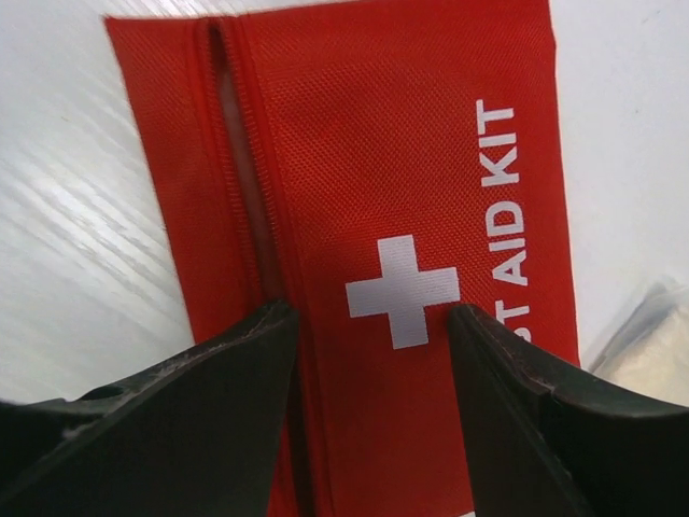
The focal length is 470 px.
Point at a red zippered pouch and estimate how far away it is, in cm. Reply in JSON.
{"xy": [349, 129], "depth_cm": 13.3}
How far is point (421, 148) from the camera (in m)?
0.14
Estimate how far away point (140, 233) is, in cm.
14.3
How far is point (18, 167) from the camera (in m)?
0.13
